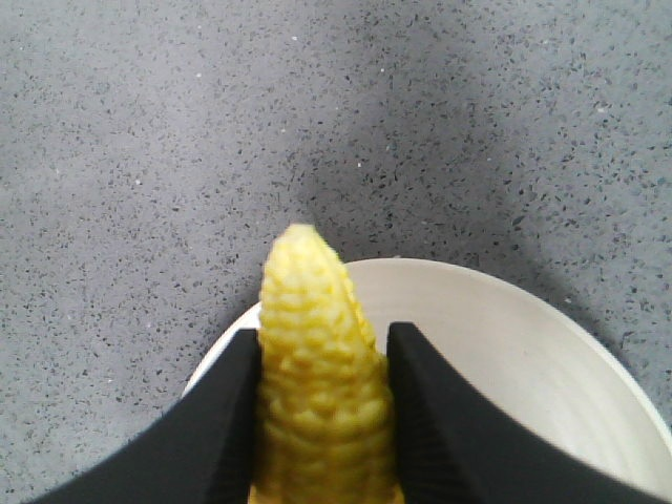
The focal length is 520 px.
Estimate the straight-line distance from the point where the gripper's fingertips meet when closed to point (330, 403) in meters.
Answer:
0.027

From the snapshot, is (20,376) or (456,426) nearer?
(456,426)

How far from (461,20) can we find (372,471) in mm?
212

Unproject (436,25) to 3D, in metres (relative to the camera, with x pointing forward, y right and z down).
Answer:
(0.246, 0.052, -0.096)

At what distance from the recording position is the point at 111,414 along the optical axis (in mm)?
256

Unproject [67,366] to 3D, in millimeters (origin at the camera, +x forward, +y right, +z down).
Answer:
(268, -132, 71)

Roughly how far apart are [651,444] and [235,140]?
214mm

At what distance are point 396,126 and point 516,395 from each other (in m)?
0.126

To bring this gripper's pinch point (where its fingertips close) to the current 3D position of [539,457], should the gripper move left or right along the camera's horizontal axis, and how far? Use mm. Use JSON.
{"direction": "right", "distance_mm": 28}

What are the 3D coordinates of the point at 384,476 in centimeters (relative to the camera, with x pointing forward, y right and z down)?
(7.5, 0.9, 3.6)

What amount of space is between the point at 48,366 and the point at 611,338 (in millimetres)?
265

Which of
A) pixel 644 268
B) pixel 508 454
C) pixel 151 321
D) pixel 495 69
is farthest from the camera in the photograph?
pixel 151 321

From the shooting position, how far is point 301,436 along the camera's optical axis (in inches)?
3.60

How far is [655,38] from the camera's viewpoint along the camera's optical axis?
21.7cm

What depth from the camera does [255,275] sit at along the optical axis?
24.8cm

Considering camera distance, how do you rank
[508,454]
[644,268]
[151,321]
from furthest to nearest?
[151,321] > [644,268] > [508,454]

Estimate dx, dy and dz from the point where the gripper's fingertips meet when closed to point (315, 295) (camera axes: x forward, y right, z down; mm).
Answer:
(-19, -2, -17)

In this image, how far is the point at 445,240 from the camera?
226 mm

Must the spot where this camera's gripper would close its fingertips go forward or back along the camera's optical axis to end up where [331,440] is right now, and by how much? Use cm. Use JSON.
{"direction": "back", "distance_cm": 2.9}

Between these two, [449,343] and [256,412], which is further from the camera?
[449,343]

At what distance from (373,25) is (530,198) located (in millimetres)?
113

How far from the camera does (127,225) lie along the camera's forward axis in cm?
27.4

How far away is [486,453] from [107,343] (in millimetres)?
237

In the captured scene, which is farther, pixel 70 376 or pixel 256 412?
pixel 70 376

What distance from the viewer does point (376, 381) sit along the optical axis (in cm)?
9.0

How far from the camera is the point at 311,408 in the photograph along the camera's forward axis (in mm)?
93

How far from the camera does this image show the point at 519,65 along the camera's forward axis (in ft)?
0.759
